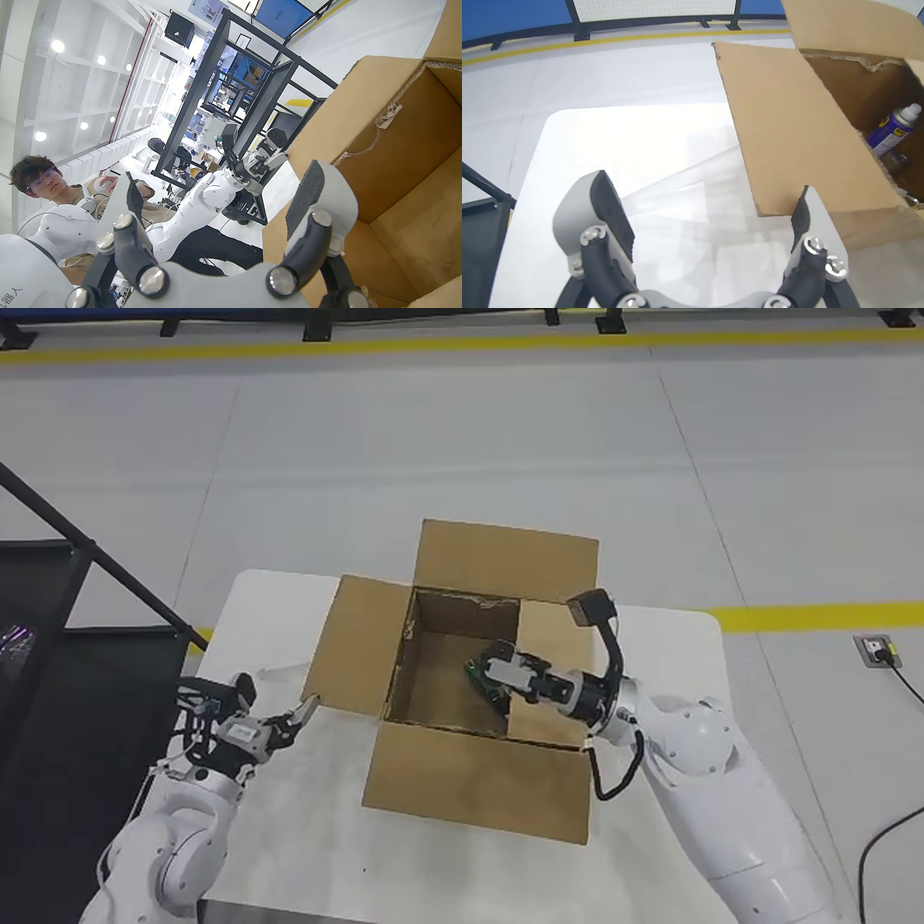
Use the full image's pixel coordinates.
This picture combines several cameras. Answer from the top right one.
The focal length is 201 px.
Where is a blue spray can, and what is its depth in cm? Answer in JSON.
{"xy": [893, 128], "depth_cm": 30.8}
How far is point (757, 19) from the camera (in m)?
2.010
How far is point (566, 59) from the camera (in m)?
1.553
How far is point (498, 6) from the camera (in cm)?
136.7
